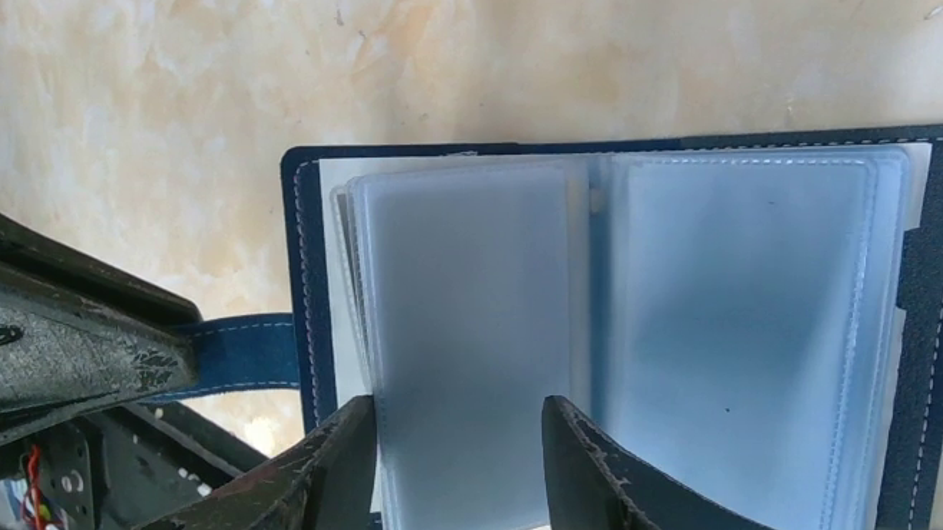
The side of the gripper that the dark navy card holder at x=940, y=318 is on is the right.
